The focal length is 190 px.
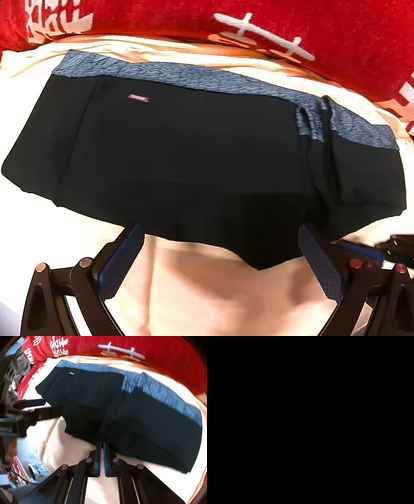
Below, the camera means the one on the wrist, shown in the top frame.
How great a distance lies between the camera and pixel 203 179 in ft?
0.660

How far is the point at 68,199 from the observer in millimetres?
159

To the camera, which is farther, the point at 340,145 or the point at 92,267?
the point at 340,145

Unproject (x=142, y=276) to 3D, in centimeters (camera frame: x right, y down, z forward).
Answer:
(-7.8, 12.7, 18.4)

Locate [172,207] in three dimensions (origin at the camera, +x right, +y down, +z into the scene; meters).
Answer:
(-0.035, 0.040, 0.183)

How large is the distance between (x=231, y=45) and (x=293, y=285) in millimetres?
353

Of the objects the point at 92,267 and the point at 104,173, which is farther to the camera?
the point at 104,173

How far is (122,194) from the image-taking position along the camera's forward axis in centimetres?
17.8

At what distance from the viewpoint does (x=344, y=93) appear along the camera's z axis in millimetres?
278

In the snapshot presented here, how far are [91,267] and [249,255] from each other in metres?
0.161

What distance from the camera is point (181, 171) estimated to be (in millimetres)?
200

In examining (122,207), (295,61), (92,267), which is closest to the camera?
(92,267)

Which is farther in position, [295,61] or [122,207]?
[295,61]

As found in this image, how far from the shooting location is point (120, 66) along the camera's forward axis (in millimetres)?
220

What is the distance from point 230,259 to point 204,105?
184 mm

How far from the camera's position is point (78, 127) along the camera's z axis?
18.5 centimetres

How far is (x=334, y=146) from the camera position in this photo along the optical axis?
17.9cm

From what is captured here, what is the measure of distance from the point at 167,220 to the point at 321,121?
217mm

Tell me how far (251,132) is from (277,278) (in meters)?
0.179

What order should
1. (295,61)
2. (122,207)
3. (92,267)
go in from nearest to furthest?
(92,267), (122,207), (295,61)

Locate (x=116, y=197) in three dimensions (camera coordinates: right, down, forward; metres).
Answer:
(-0.095, 0.030, 0.175)

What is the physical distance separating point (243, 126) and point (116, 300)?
10.81 inches

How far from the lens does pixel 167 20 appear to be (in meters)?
0.202
